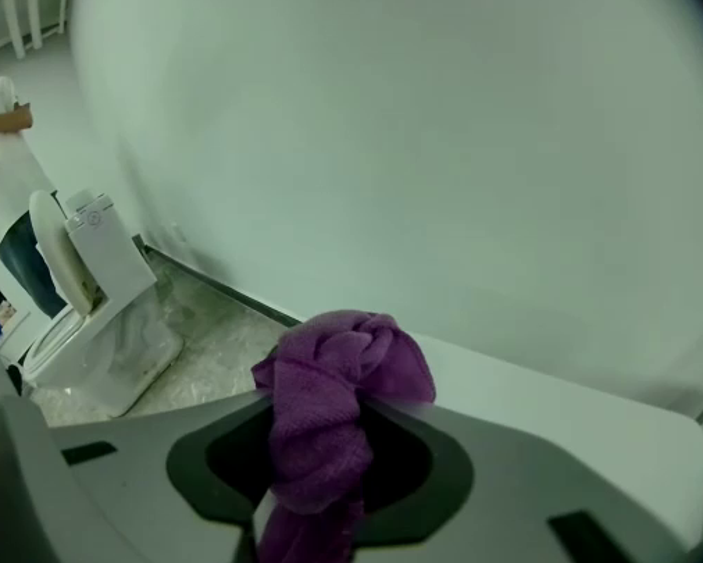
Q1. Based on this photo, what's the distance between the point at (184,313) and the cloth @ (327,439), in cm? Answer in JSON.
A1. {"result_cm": 124.5}

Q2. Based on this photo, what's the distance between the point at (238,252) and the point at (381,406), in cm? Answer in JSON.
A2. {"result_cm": 73.9}

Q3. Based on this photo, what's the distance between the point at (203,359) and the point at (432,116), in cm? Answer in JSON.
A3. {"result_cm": 102.1}

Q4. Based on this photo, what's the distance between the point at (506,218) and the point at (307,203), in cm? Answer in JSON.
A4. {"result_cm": 34.9}

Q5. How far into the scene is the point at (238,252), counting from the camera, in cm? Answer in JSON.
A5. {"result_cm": 67.4}

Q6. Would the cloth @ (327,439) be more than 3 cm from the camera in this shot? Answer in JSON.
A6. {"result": true}

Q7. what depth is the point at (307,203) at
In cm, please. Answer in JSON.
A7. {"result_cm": 41.3}

